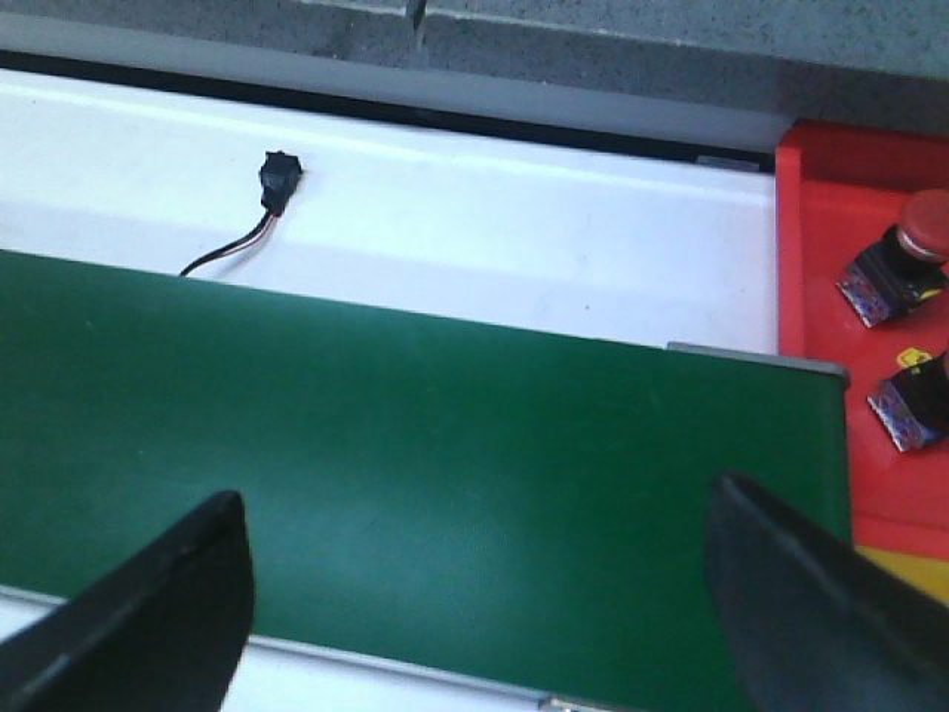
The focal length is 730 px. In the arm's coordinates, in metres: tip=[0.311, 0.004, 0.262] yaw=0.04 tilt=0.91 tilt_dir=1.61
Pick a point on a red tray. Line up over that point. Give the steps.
Red tray: pixel (845, 177)
Where the gripper would land: (488, 680)
Error right in the image ≈ 0.222 m
Error up in the image ≈ 0.280 m
Image right, in the arm's axes = (cos(yaw), sin(yaw)) = (cos(0.04), sin(0.04)) = (0.999, 0.040)
Image up, in the arm's axes = (-sin(yaw), cos(yaw)) = (-0.040, 0.999)
Move = error right * image right + error up * image up = 0.222 * (0.999, 0.040) + 0.280 * (-0.040, 0.999) = (0.211, 0.289) m
New position = tip + move = (0.311, 0.004) + (0.211, 0.289) = (0.522, 0.293) m
Distance to move = sqrt(0.211^2 + 0.289^2) = 0.358 m
Lined up to begin with (within 0.02 m)? 0.358 >= 0.02, so no
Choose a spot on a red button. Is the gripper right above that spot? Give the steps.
Red button: pixel (924, 218)
Where the gripper would land: (488, 680)
Error right in the image ≈ 0.211 m
Error up in the image ≈ 0.195 m
Image right, in the arm's axes = (cos(yaw), sin(yaw)) = (cos(0.04), sin(0.04)) = (0.999, 0.040)
Image up, in the arm's axes = (-sin(yaw), cos(yaw)) = (-0.040, 0.999)
Move = error right * image right + error up * image up = 0.211 * (0.999, 0.040) + 0.195 * (-0.040, 0.999) = (0.203, 0.203) m
New position = tip + move = (0.311, 0.004) + (0.203, 0.203) = (0.514, 0.207) m
Distance to move = sqrt(0.203^2 + 0.203^2) = 0.287 m
Lined up (within 0.02 m)? 0.287 >= 0.02, so no
